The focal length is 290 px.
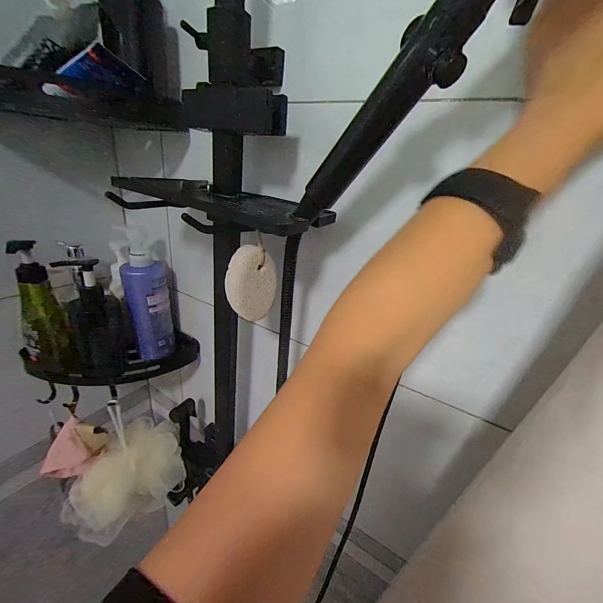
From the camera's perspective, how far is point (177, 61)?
385mm

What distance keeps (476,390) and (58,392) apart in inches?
23.19

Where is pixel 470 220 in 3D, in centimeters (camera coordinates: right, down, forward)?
(9.9, -4.8, 16.9)

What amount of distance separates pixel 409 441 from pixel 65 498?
53.9 centimetres

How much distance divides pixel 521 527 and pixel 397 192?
302 millimetres

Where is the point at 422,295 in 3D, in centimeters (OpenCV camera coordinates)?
(7.2, -0.3, 17.1)

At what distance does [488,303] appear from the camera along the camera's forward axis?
0.291 m

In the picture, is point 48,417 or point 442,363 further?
point 48,417

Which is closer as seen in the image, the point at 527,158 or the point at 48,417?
the point at 527,158

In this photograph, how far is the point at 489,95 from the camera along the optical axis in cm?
23.9

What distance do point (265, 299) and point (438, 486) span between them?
12.82 inches

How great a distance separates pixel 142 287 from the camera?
1.588ft

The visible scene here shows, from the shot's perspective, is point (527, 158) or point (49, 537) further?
point (49, 537)

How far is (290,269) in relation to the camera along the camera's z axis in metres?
0.314

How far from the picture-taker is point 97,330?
1.523 ft

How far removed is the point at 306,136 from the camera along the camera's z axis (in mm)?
331

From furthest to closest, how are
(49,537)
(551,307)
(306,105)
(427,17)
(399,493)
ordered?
1. (49,537)
2. (399,493)
3. (306,105)
4. (551,307)
5. (427,17)

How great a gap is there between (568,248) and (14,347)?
2.288 ft

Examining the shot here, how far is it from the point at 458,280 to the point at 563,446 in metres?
0.126

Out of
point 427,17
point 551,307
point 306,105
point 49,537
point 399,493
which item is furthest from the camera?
point 49,537

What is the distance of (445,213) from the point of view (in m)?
0.175

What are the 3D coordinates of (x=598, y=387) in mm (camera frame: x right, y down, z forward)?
(172, 50, 167)

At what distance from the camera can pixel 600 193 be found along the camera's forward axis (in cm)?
22.1
